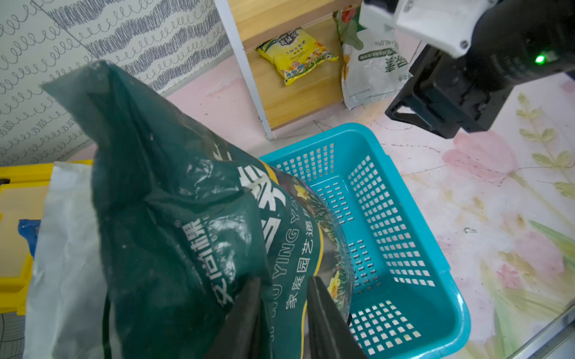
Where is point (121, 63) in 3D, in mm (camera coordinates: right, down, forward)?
(-339, -218, 418)

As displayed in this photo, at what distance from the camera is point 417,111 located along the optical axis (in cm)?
20.0

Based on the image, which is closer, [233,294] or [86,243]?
[233,294]

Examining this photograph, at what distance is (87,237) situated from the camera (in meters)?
0.132

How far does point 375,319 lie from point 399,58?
39.2 cm

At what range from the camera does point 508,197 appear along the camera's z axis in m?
0.322

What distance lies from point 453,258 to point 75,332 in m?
0.425

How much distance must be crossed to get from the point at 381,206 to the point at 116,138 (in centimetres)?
30.1

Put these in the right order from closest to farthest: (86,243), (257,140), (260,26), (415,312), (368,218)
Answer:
1. (86,243)
2. (260,26)
3. (415,312)
4. (368,218)
5. (257,140)

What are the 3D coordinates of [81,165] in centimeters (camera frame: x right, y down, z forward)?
(-16.2, -0.7, 16.1)

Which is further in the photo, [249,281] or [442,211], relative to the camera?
[442,211]

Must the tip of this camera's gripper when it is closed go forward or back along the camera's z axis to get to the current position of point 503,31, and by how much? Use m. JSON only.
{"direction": "forward", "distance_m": 0.036}

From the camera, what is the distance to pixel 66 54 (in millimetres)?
362

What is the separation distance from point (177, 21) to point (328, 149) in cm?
40.6

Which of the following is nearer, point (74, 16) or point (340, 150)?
point (340, 150)

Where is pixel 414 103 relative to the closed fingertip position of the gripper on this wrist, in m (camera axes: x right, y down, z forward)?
(0.125, -0.115, 0.098)

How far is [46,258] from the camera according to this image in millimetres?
120

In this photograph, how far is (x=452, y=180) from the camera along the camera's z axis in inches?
13.42

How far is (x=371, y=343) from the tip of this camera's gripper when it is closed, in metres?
0.218

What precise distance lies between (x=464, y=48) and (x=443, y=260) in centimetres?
19.7

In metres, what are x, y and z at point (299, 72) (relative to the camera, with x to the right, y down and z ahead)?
(0.027, -0.173, 0.364)

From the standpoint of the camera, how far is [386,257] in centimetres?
30.9

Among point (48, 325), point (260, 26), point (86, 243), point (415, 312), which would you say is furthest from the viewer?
point (415, 312)

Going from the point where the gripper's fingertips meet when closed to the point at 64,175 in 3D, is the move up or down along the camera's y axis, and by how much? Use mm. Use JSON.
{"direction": "up", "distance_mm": 50}

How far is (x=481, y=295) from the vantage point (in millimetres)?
290

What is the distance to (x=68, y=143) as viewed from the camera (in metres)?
0.463

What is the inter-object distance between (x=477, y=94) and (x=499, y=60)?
3.0cm
